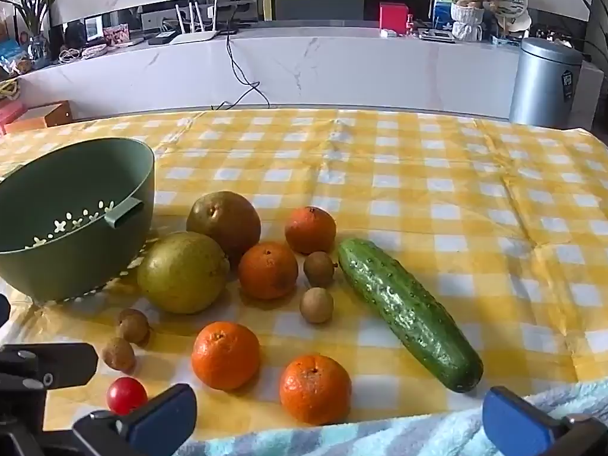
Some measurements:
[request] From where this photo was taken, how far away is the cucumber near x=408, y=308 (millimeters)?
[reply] It's roughly 300 millimeters from the lens.
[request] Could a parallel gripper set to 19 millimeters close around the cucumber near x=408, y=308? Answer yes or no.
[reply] no
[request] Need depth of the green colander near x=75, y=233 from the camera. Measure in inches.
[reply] Depth: 11 inches.
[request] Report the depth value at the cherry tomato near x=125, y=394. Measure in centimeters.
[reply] The camera is 26 centimeters from the cherry tomato near x=125, y=394.
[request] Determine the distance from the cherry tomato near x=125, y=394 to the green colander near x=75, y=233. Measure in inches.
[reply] ~5 inches
